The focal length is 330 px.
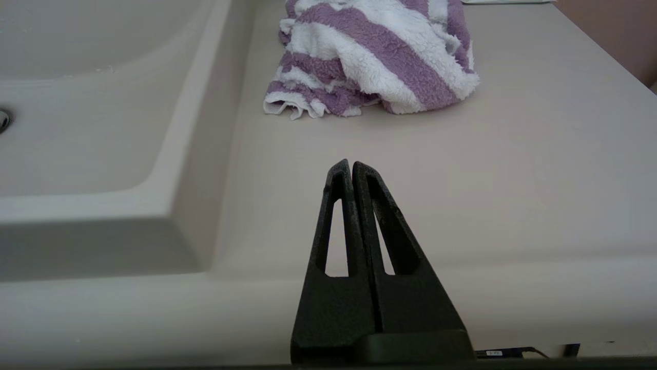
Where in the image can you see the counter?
(513,169)

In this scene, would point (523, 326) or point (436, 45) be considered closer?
point (523, 326)

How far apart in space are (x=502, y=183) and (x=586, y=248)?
65mm

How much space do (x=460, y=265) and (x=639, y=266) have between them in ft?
0.346

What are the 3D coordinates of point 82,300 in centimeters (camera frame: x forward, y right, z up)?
(18.2, -13.8, -6.3)

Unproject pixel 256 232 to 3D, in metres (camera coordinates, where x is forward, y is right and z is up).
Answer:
(0.214, -0.048, -0.029)

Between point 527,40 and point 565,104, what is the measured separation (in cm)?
11.4

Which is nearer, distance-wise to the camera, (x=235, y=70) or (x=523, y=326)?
(x=523, y=326)

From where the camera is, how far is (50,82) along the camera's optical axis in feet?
1.295

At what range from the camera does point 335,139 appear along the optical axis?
0.879 feet

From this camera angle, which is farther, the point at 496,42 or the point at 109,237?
the point at 496,42

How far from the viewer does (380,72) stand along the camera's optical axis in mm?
241

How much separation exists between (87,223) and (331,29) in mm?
198

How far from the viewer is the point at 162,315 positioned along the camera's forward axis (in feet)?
0.589

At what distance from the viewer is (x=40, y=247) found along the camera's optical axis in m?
0.167

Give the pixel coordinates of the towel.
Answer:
[374,57]

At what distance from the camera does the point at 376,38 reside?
0.240 m

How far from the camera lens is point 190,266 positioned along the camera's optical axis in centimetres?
18.9

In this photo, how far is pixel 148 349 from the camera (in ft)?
0.576
